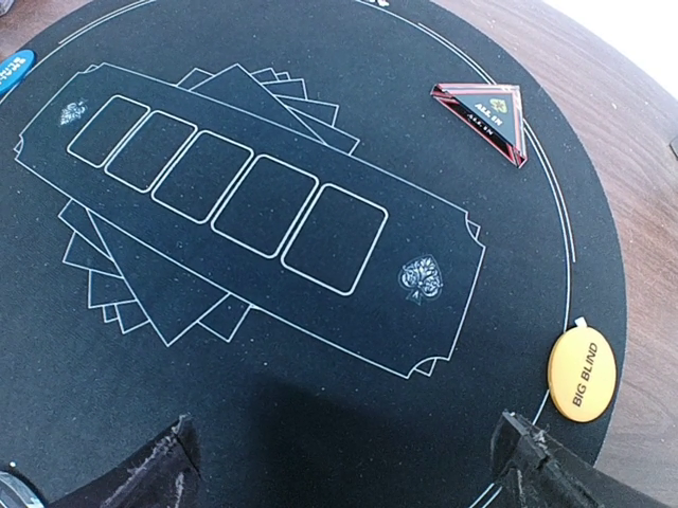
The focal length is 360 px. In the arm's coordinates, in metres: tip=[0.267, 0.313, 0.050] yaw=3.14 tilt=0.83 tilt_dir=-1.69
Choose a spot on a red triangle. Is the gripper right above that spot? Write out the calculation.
Red triangle: pixel (487, 119)
Where the gripper would land: (337, 431)
Error right in the image ≈ 0.090 m
Error up in the image ≈ 0.161 m
Image right, in the arm's axes = (cos(yaw), sin(yaw)) = (cos(3.14), sin(3.14)) = (-1.000, 0.002)
Image up, in the arm's axes = (-sin(yaw), cos(yaw)) = (-0.002, -1.000)
Move = error right × image right + error up × image up = 0.090 × (-1.000, 0.002) + 0.161 × (-0.002, -1.000) = (-0.090, -0.161) m
New position = tip + move = (0.267, 0.313) + (-0.090, -0.161) = (0.177, 0.152) m
Distance to move = √((-0.090)² + (-0.161)²) = 0.184 m
Lined up (within 0.02 m)? 0.184 ≥ 0.02, so no
